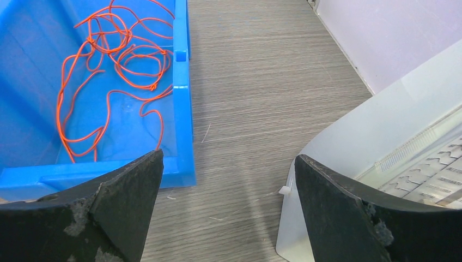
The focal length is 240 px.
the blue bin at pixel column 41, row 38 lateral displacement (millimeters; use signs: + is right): -179
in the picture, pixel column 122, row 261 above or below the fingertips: below
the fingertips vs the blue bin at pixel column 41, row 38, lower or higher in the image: lower
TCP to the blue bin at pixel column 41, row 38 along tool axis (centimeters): 13
